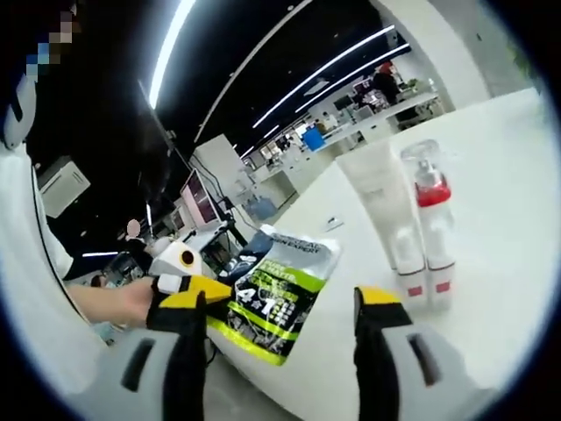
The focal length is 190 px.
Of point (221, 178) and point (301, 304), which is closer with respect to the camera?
point (301, 304)

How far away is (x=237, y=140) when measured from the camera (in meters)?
5.098

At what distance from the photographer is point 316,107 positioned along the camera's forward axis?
4.795 meters

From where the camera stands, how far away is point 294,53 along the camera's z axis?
2.630m

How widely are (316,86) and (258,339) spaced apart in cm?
567.2

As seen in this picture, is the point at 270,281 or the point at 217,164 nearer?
the point at 270,281

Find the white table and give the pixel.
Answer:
(499, 227)

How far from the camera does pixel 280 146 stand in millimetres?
5034

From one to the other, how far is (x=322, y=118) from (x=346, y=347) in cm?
563.0

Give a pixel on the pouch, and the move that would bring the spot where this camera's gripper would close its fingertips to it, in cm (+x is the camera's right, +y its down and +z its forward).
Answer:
(276, 288), offset (-1.4, 1.3, 2.0)

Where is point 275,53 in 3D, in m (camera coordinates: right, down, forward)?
(-0.064, -2.793, 2.404)

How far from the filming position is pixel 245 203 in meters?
3.863

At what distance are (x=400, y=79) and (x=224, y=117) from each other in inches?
181.87

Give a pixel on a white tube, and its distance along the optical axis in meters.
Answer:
(381, 210), 0.164 meters

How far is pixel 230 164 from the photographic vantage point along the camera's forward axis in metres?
4.283

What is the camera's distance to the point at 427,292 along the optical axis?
0.396 feet

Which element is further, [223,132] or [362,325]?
[223,132]

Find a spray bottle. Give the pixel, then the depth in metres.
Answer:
(427, 215), 0.125 metres

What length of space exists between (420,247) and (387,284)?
12.3 centimetres

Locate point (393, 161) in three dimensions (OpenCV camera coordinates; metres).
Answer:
(0.101, -0.042, 0.137)

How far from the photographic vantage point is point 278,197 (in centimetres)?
380.6
